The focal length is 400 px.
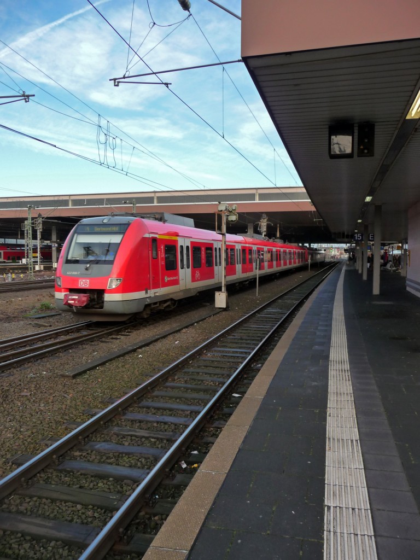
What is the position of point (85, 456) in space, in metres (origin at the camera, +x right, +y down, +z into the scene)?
(-1.23, 1.73, 3.96)

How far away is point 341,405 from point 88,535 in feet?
10.0

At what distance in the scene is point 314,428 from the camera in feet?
13.5

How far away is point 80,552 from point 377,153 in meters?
8.47

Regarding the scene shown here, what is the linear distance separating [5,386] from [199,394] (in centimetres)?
287

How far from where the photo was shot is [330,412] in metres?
4.50

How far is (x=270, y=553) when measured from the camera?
238cm

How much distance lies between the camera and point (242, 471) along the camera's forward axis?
3281mm

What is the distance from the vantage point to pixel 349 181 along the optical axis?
11102 millimetres

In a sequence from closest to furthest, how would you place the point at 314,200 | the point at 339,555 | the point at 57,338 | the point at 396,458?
the point at 339,555, the point at 396,458, the point at 57,338, the point at 314,200

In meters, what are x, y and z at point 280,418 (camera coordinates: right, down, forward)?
(0.76, 1.50, 4.38)

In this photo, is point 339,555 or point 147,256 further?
point 147,256

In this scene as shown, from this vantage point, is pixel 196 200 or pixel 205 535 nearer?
pixel 205 535

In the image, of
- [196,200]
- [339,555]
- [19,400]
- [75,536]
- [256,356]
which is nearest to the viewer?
[339,555]

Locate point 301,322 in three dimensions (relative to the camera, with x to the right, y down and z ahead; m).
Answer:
(2.41, 1.11, 10.60)

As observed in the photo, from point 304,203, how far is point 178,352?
98.3ft

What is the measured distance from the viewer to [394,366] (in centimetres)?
626

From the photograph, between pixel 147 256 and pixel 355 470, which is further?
pixel 147 256

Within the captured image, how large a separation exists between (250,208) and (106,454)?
113 feet

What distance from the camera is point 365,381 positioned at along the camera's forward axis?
5.56 metres

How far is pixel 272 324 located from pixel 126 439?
7.30 meters

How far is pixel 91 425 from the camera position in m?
4.42

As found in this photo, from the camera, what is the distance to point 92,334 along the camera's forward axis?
372 inches
